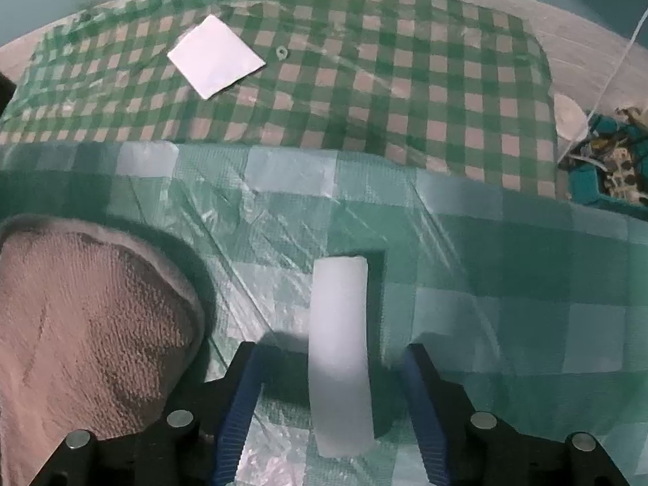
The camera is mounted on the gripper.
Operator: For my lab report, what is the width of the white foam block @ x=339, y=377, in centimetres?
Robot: Around 2.0cm.
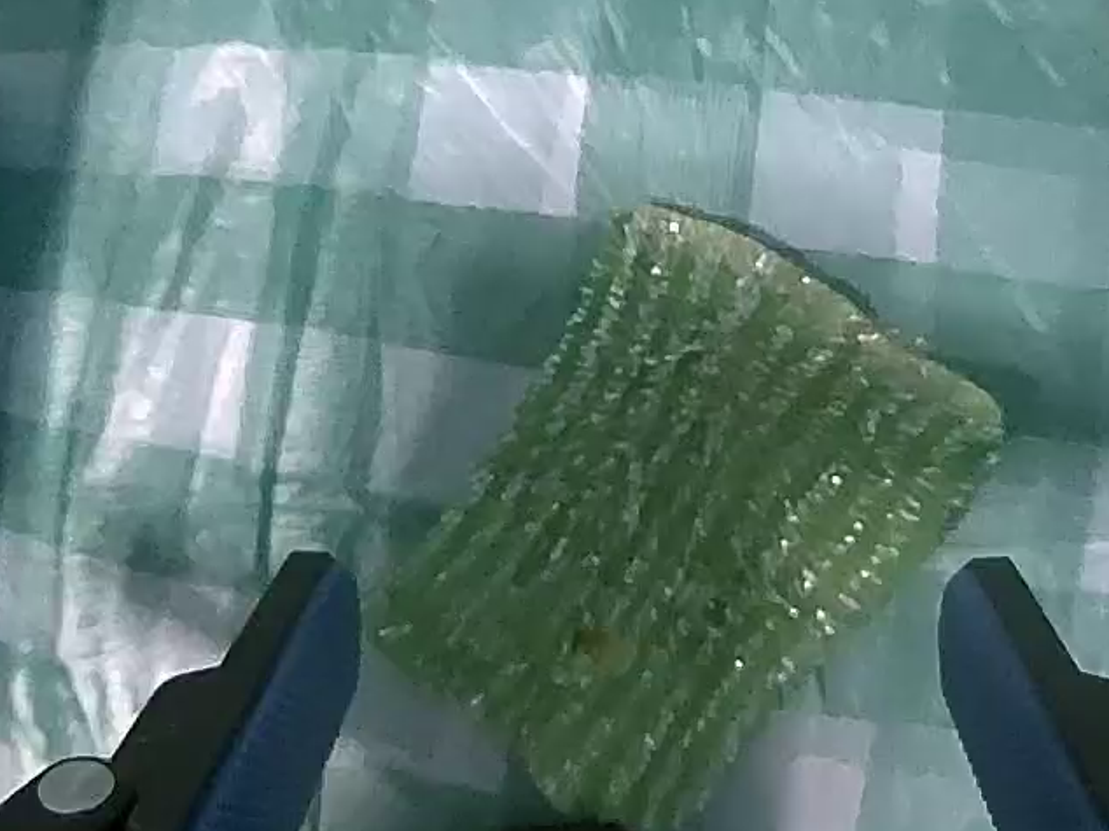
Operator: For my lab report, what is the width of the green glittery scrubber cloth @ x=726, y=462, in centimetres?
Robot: Around 6.9cm.
